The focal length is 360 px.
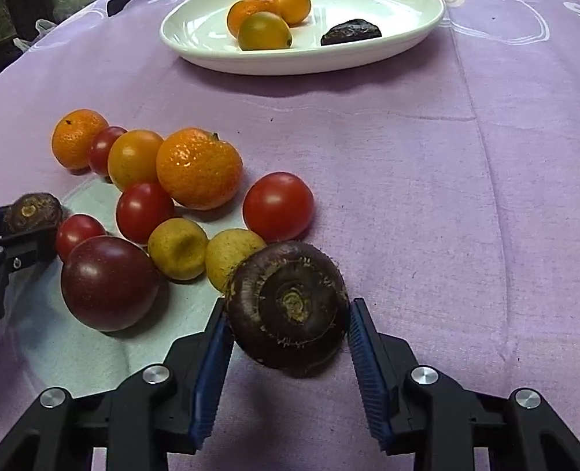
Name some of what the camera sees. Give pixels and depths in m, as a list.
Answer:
- purple cloth [550,200]: 0.149 m

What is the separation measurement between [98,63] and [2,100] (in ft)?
0.533

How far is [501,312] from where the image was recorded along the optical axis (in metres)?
0.124

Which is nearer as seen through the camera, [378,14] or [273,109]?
[273,109]

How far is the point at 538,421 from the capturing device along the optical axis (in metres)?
0.055

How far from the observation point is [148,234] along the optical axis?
0.154 meters

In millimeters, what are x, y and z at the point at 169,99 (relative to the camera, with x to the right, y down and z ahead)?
(-91, -101, 243)

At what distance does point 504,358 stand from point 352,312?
6.5cm

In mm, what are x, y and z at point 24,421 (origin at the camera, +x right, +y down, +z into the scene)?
(-57, 41, 53)

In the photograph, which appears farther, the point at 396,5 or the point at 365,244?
the point at 396,5

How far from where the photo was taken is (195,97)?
23.9 cm

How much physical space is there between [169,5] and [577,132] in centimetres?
47.3

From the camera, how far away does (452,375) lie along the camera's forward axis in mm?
114

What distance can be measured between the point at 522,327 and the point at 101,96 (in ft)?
1.123

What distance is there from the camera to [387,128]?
0.195 meters

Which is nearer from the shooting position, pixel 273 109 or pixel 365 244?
pixel 365 244

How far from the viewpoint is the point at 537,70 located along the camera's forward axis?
0.697 ft

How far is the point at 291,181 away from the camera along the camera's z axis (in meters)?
0.148
